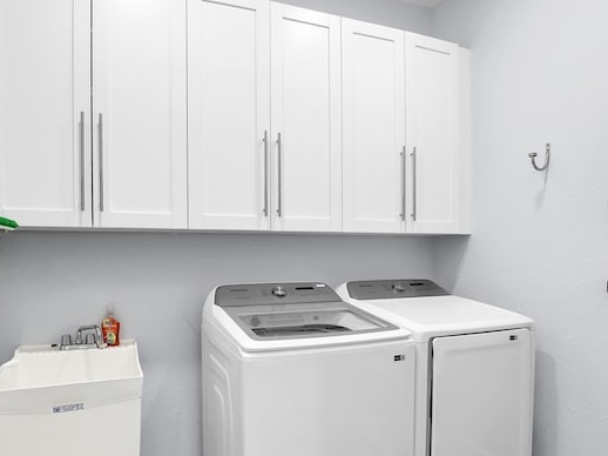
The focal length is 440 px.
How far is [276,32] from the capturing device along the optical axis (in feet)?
6.58

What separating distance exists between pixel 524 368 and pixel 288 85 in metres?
1.63

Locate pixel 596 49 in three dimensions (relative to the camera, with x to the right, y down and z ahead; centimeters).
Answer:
(123, -74, 183)

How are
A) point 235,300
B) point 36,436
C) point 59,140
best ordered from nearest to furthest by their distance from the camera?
point 36,436
point 59,140
point 235,300

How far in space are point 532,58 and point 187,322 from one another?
2116 mm

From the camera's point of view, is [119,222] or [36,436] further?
[119,222]

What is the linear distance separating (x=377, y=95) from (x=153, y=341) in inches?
64.4

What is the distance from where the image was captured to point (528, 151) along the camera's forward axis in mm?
2132

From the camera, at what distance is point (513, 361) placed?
72.4 inches

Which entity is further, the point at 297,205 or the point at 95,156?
the point at 297,205

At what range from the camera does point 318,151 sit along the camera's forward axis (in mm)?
2089

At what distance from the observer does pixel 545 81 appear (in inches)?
80.7

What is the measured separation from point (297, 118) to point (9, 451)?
166 cm

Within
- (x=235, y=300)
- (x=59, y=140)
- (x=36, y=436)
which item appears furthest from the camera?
(x=235, y=300)

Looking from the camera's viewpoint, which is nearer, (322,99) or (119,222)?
(119,222)

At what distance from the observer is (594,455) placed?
1810 millimetres

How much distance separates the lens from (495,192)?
7.56ft

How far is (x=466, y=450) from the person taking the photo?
1.75 m

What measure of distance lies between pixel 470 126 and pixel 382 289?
1052 millimetres

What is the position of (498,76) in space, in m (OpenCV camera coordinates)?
(1.02, -0.79, 2.29)

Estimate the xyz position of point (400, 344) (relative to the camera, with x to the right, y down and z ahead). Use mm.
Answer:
(371, 447, 1658)

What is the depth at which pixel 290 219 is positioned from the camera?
2.03m

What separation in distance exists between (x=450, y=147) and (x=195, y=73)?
1.39 metres
